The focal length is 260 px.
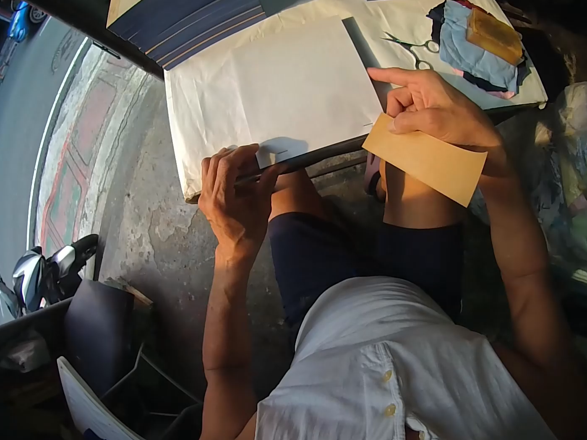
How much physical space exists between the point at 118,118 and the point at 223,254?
214.7 centimetres

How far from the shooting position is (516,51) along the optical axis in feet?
0.64

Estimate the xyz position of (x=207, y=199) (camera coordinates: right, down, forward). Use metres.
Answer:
(-0.094, -0.022, 0.268)

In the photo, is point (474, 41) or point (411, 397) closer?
point (411, 397)

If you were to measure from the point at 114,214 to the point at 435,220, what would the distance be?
167.0 centimetres

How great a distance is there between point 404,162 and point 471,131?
3.13 inches

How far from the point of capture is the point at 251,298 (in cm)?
115.1

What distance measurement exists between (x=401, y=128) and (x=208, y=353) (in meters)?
0.40

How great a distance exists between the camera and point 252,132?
0.968ft

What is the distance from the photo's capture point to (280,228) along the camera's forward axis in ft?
2.01

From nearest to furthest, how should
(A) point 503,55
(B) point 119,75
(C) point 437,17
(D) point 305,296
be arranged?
1. (A) point 503,55
2. (C) point 437,17
3. (D) point 305,296
4. (B) point 119,75

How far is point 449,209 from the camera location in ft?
1.15

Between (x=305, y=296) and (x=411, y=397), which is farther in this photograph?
(x=305, y=296)

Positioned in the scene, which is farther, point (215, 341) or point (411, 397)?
point (215, 341)

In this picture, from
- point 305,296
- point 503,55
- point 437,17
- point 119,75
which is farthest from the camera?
point 119,75

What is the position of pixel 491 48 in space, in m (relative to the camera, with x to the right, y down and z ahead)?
(0.279, -0.245, 0.221)

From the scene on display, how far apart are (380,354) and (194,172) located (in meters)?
0.32

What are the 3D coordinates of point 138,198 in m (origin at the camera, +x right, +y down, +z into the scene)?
(-0.849, -0.109, 1.209)

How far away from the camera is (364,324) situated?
33.7 centimetres

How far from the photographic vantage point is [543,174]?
49.6 cm

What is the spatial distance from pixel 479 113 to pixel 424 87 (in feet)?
0.20

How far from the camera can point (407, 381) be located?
18.5 centimetres

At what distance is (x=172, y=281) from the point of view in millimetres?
1214
